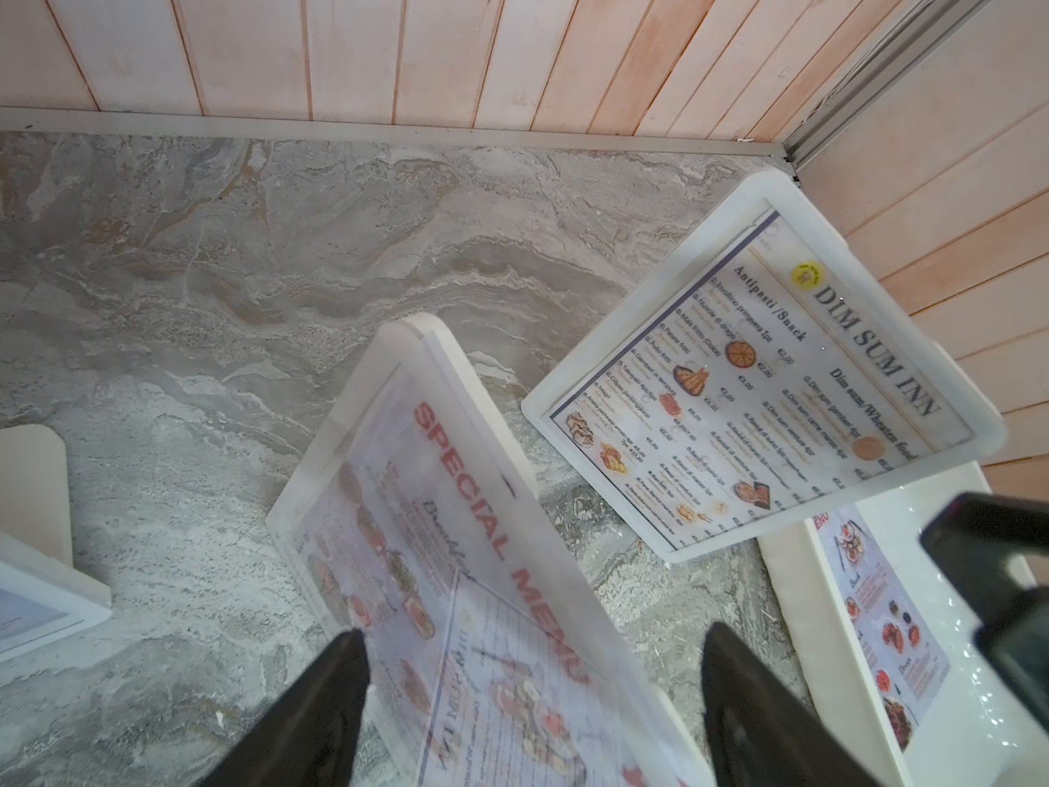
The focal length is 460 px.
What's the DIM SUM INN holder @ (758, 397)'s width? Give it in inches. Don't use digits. nine inches
